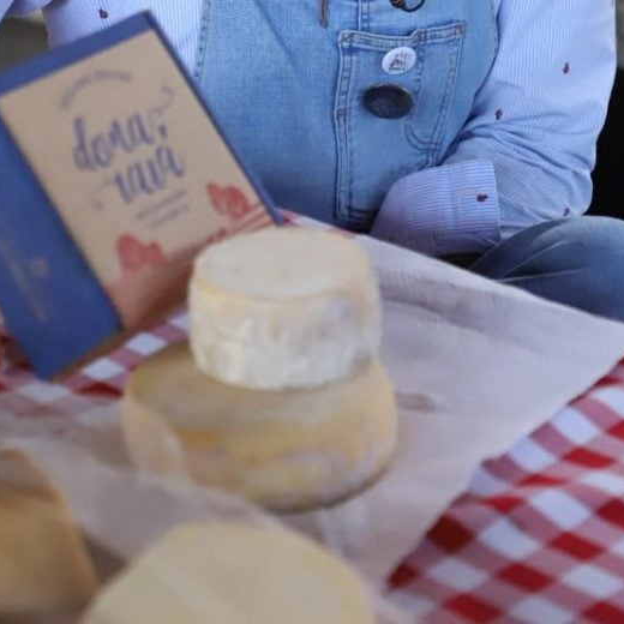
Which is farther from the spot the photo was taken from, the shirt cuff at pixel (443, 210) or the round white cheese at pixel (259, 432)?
shirt cuff
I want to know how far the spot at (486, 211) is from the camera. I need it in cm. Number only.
172.8
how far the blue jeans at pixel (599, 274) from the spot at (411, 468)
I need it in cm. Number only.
42.1
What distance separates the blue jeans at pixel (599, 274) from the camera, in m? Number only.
1.555
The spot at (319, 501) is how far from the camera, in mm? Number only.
1141
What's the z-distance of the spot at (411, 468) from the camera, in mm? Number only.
1192
